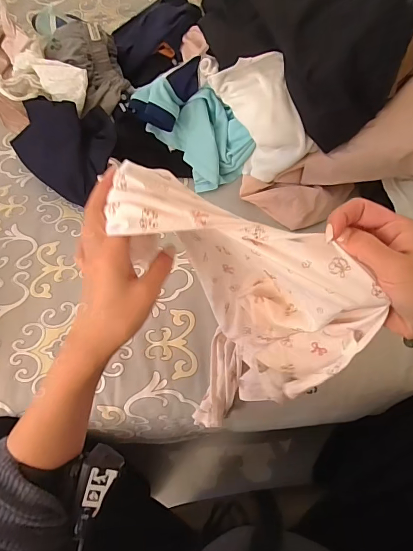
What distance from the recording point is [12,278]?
0.63 m

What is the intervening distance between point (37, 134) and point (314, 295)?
60.7cm

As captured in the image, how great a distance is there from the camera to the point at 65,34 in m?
0.69

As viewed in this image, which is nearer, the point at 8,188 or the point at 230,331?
the point at 230,331

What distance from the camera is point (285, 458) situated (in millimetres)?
1206

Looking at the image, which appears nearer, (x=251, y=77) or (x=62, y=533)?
(x=62, y=533)

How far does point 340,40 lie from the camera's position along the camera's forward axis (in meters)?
0.54

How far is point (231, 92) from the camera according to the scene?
0.63 metres

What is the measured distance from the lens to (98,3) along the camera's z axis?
0.94 m

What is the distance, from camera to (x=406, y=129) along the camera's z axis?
21.87 inches

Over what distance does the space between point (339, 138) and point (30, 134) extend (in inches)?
21.39

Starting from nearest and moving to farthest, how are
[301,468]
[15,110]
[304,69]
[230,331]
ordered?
1. [230,331]
2. [304,69]
3. [15,110]
4. [301,468]

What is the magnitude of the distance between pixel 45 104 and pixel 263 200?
0.42 metres

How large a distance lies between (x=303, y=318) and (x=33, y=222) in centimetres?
52.8

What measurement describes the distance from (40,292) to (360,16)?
0.64 metres

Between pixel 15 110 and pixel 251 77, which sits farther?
pixel 15 110

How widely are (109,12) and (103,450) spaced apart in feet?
3.30

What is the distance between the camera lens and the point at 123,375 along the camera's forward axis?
55.5 cm

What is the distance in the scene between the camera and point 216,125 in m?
0.67

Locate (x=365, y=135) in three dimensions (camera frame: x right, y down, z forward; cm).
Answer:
(24.3, -21.3, 58.3)

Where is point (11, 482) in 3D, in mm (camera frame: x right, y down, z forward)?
(-151, 160, 295)

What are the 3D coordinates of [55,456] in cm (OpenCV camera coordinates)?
(-12.5, 14.9, 31.5)

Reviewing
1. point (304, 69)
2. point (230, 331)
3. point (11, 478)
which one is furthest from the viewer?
point (304, 69)
